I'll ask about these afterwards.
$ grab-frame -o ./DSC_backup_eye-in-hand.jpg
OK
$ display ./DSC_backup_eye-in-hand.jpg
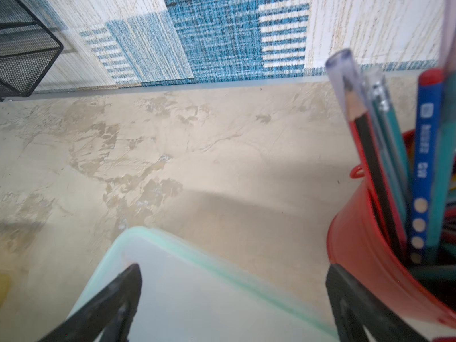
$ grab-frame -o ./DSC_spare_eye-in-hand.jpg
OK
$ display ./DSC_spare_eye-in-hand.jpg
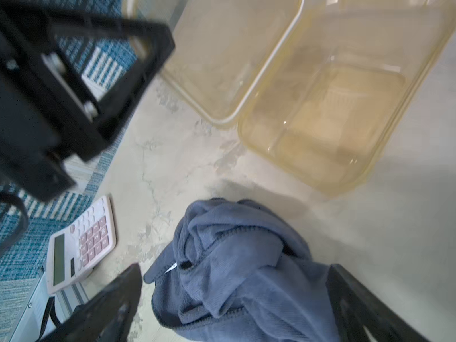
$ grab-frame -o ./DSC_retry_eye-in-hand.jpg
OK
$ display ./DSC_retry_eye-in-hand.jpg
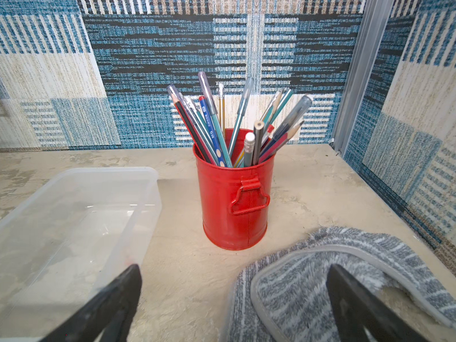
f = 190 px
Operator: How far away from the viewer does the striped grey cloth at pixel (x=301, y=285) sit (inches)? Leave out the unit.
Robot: 7.0
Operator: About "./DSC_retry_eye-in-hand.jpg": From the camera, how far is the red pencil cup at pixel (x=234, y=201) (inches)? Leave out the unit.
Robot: 7.7
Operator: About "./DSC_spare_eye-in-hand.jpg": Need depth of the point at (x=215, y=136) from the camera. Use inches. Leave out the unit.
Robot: 12.2
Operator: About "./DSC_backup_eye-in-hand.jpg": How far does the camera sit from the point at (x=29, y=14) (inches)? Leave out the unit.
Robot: 13.1
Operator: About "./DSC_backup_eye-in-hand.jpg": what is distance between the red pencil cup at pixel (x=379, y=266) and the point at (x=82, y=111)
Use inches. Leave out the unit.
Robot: 20.9
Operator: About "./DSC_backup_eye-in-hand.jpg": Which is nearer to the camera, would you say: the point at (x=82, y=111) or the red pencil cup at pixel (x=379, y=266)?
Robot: red pencil cup at pixel (x=379, y=266)
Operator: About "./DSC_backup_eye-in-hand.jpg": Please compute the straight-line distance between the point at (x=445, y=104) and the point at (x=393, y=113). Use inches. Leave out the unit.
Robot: 0.6
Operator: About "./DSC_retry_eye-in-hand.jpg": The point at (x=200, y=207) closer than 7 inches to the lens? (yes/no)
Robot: No.
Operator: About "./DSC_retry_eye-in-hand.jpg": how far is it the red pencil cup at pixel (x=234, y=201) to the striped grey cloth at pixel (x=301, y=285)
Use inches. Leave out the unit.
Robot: 3.8
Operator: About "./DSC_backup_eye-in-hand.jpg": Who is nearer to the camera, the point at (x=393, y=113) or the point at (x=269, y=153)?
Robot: point at (x=393, y=113)
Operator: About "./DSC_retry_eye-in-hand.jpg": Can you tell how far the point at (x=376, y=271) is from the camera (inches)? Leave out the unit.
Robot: 6.4
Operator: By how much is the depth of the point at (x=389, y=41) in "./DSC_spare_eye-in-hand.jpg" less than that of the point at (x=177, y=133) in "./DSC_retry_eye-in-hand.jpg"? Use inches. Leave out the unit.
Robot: 11.4
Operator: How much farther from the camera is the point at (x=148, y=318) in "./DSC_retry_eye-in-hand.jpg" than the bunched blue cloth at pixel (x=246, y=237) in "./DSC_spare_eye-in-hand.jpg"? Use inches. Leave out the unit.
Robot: 1.0
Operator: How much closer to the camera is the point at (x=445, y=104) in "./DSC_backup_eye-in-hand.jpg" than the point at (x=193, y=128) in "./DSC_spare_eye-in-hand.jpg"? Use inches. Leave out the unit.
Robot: 10.7
